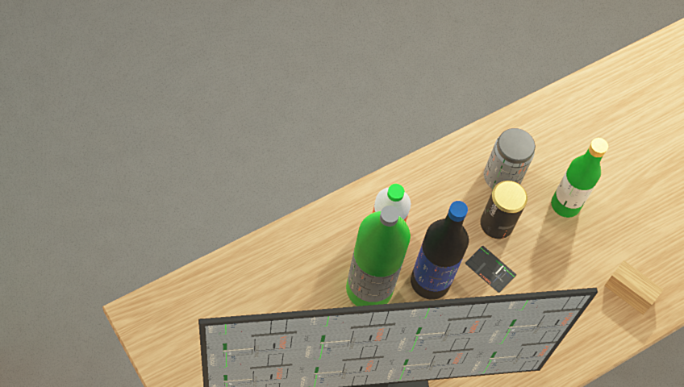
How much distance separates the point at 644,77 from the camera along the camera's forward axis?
238.2 cm

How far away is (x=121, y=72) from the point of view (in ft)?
10.578

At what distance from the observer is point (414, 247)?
215.8cm

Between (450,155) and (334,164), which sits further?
(334,164)

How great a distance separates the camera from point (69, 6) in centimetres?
331.1

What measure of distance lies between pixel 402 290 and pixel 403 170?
254mm

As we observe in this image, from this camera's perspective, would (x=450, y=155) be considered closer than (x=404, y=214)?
No

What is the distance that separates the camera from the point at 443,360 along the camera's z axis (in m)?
1.840

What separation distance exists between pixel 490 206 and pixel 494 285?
0.496 feet

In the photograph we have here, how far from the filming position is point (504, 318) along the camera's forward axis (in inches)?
66.72

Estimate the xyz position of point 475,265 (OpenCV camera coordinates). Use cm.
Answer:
(25.2, 13.6, 215.0)

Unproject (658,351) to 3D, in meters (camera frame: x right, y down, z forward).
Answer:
(0.825, 0.413, 2.971)

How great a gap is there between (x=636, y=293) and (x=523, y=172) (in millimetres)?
305

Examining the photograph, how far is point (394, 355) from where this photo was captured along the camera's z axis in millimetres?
1789

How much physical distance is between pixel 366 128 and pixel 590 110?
978 millimetres

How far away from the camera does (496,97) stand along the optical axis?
329.2cm

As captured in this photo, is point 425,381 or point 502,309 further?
point 425,381

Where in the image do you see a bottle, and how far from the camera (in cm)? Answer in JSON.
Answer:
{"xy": [579, 181], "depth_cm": 209.1}
